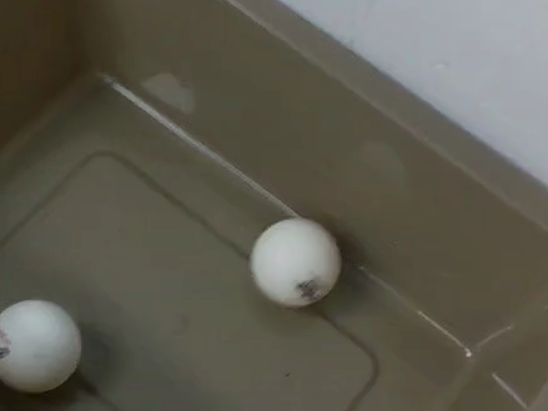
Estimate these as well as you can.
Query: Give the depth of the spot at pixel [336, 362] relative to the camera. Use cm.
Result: 52.2 centimeters
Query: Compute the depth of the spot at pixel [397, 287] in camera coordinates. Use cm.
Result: 54.2 centimeters
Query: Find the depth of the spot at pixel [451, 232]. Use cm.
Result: 49.9 centimeters
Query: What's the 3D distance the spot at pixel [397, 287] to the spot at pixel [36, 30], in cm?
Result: 20.7 centimeters
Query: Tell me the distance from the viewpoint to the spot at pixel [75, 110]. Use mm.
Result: 562 millimeters
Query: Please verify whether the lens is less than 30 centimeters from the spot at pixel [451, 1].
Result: No
